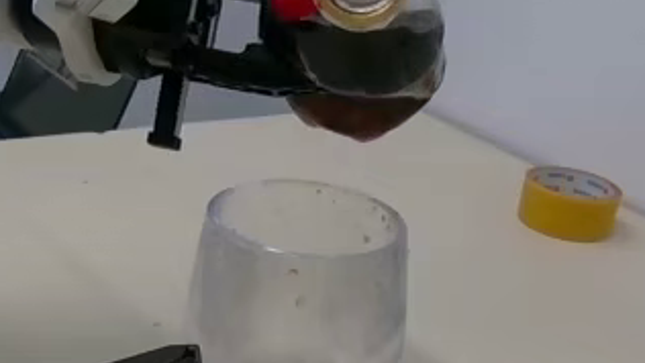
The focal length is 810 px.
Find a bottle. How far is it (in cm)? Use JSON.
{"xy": [350, 9], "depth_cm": 27.2}
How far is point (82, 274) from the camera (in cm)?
52.1
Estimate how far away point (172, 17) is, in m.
0.30
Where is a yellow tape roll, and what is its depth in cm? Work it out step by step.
Location: (568, 202)
Endpoints: (521, 192), (614, 215)
Size in the image = √((614 − 521)² + (215 − 192)²) = 96 px
True size ≈ 8.3 cm
Depth = focal length × true size ÷ size in the image = 810 × 8.3 ÷ 96 = 70.0 cm
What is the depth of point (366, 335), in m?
0.24
